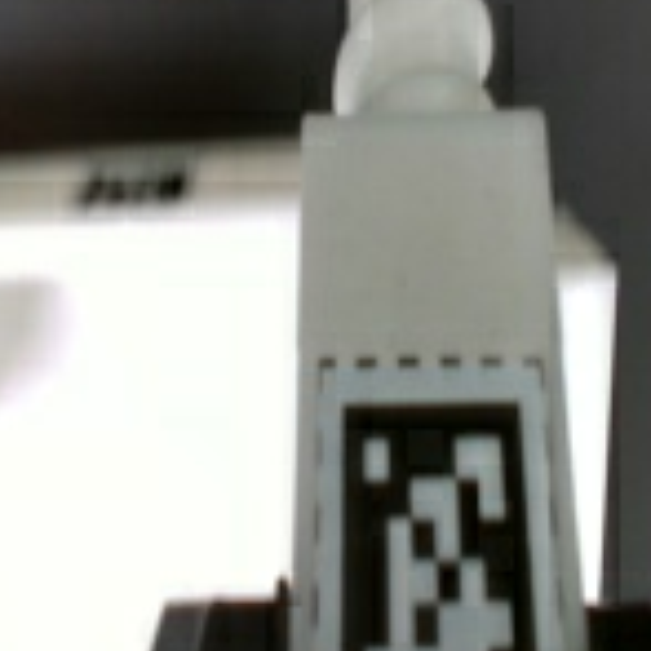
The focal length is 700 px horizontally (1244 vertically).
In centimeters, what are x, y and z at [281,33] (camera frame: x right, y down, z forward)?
(-1.0, -3.8, 16.2)

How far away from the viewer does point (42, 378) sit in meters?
0.170

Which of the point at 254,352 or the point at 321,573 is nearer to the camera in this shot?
the point at 321,573

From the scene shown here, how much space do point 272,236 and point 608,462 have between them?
10.7cm

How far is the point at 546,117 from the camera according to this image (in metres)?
0.169

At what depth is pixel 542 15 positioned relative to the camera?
0.164 metres

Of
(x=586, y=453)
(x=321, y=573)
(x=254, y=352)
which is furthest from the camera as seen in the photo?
(x=254, y=352)

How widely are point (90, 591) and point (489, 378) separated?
0.137 m

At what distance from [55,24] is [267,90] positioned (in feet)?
0.154

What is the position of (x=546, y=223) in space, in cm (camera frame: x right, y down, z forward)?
(2.5, -0.6, 7.7)

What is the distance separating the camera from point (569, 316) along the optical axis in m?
0.149

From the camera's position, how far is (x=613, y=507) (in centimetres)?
19.2

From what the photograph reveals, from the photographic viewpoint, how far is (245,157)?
0.163m

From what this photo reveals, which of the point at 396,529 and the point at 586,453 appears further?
the point at 586,453

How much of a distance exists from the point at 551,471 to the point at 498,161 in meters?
0.021

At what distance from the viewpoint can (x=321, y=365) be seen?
76 mm

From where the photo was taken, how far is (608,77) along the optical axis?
0.553 feet

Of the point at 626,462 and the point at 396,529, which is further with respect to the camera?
the point at 626,462

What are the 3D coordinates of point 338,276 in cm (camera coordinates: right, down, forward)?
(0.1, -0.3, 7.7)

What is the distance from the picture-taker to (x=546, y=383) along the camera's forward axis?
74 mm

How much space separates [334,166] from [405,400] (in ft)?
0.057

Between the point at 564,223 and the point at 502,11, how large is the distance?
0.035 m

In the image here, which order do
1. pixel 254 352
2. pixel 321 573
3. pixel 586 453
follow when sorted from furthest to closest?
pixel 254 352, pixel 586 453, pixel 321 573
